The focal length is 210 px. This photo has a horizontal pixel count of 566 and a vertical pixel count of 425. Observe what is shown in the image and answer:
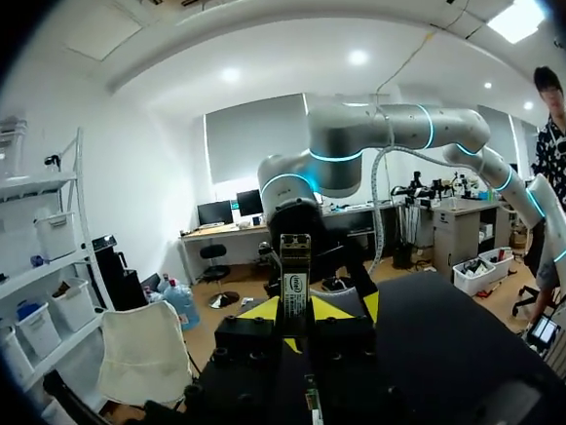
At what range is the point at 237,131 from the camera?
9.899ft

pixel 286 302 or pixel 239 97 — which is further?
pixel 239 97

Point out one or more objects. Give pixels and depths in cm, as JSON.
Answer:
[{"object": "slim metal optical module", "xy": [294, 276], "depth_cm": 10.2}]

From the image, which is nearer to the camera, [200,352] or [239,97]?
[200,352]

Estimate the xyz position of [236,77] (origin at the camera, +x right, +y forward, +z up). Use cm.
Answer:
(-59.6, 209.2, 166.8)

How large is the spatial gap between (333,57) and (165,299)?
309.2 centimetres

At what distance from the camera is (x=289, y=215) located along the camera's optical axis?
0.27 m

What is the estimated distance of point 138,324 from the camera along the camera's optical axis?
2.546 ft

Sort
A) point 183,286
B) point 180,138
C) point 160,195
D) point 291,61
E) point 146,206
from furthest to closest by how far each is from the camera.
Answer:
point 180,138 → point 160,195 → point 146,206 → point 291,61 → point 183,286

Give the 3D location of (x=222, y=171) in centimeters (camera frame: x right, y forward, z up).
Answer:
(-97.2, 315.5, 66.7)

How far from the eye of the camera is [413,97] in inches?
89.38

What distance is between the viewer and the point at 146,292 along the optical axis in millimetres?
1490

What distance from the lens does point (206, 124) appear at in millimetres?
3067

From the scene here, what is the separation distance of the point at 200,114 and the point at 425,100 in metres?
3.60

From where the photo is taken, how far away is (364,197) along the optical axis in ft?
9.15

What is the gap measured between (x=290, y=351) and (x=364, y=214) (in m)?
2.56

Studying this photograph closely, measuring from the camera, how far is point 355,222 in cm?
270.2

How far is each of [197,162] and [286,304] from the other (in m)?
3.50
